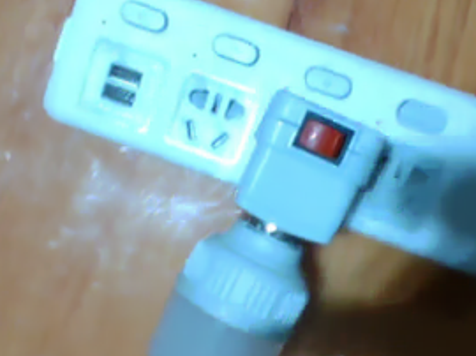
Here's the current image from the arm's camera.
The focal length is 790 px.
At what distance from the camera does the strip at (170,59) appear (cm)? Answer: 34.3
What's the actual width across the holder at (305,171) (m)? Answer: 0.041
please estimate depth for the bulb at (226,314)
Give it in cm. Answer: 28.4
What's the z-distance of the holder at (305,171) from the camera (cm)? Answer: 27.9
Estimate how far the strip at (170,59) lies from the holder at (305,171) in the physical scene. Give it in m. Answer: 0.097
